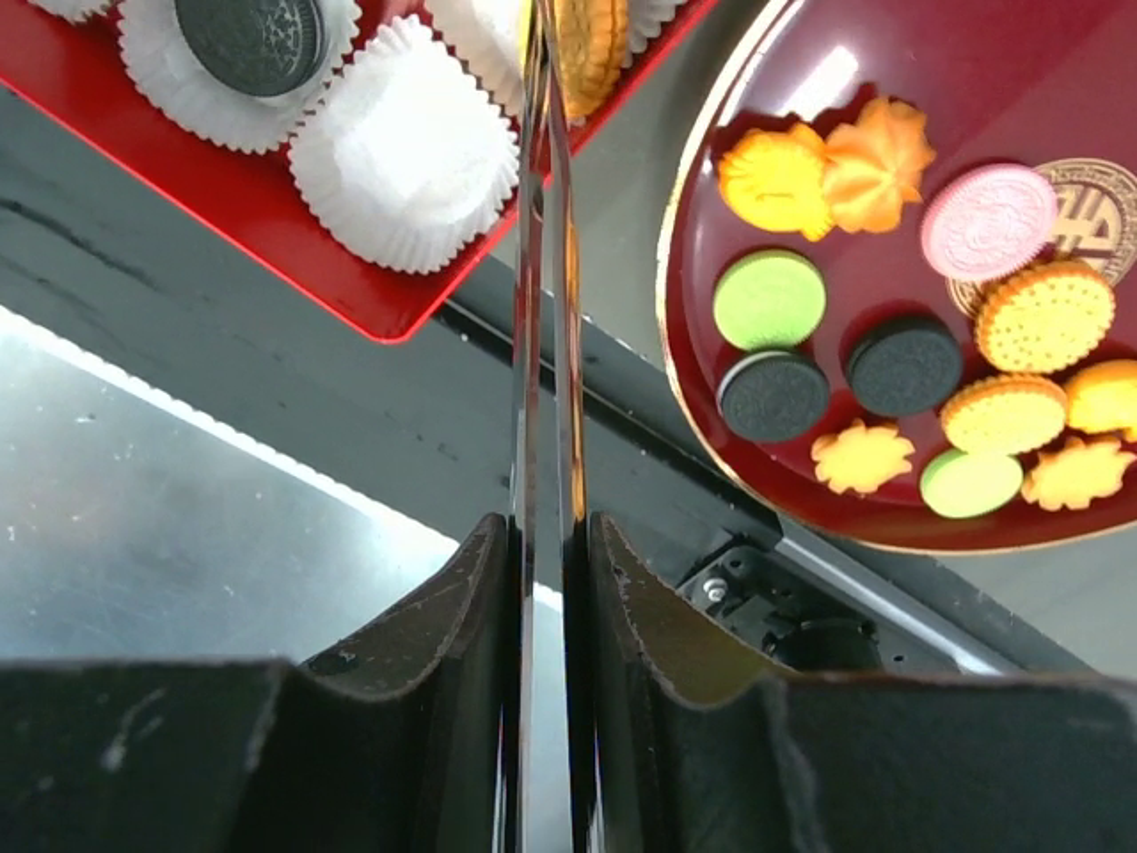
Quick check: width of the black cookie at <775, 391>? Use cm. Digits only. 4.6
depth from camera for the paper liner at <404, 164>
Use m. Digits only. 0.261
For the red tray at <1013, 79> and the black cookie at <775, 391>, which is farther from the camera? black cookie
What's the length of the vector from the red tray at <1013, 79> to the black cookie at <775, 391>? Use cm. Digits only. 13.5
